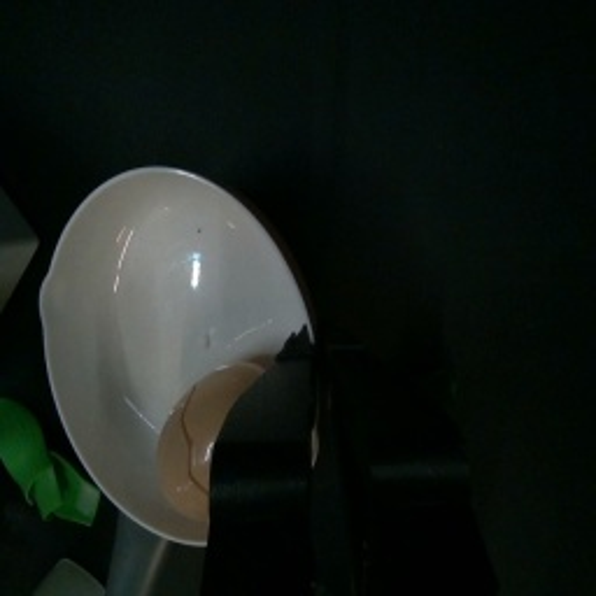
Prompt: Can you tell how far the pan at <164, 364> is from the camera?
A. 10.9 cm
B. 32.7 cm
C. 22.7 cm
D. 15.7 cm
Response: D. 15.7 cm

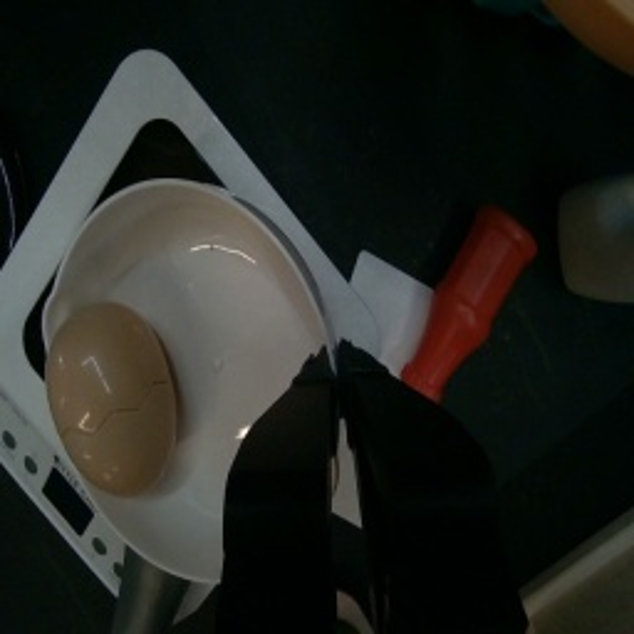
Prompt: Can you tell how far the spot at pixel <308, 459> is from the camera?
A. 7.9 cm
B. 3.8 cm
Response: A. 7.9 cm

